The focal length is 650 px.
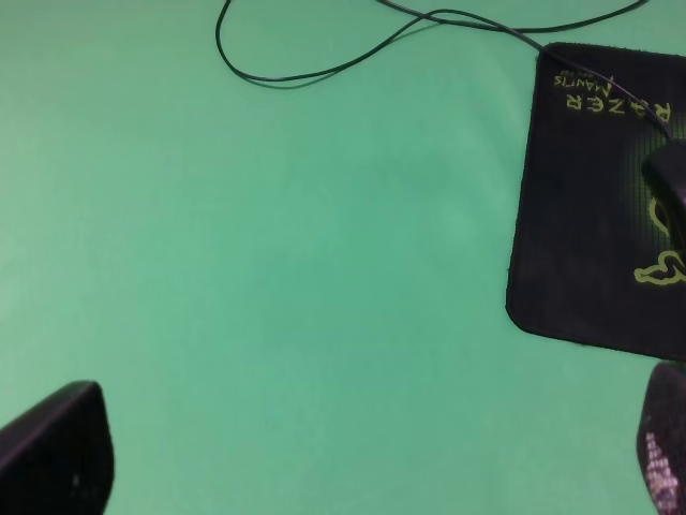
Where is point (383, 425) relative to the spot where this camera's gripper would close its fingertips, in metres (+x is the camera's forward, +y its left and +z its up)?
(0.226, -0.015, -0.058)

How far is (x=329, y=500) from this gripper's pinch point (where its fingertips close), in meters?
0.23

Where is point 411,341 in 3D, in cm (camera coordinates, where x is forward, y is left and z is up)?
(37.4, -3.6, -4.6)

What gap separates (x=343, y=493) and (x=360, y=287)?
119mm

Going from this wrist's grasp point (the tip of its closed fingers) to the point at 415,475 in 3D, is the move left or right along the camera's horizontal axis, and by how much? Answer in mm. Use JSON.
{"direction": "right", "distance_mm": 31}

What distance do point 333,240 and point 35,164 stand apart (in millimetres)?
214

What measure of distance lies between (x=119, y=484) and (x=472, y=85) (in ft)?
1.14

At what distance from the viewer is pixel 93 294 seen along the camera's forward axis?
0.40 m

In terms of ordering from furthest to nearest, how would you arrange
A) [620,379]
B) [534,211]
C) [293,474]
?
[534,211]
[620,379]
[293,474]

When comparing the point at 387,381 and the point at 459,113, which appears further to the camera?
the point at 459,113

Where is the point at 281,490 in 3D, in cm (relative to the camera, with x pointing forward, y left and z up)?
(33.4, 3.4, -11.7)

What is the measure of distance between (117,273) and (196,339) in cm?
7.1

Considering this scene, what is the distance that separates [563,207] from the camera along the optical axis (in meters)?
0.42

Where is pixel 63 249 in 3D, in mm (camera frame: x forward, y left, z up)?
(413, 179, 7)

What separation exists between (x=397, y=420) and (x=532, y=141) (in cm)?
21.6

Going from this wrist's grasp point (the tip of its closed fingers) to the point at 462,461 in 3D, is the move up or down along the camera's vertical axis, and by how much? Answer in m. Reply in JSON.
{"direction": "down", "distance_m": 0.074}

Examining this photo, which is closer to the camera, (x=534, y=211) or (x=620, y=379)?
(x=620, y=379)

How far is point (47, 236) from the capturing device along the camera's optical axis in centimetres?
41.8

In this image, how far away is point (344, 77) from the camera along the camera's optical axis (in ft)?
1.59

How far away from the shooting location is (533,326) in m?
0.38

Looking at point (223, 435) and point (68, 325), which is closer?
point (223, 435)

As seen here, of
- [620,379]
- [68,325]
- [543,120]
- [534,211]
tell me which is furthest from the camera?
[543,120]

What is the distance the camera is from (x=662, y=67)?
0.48m

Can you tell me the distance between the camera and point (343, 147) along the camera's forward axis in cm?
45.0

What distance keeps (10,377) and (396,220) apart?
244mm

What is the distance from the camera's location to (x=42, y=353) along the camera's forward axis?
1.235 ft

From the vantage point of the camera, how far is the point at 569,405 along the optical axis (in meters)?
0.35
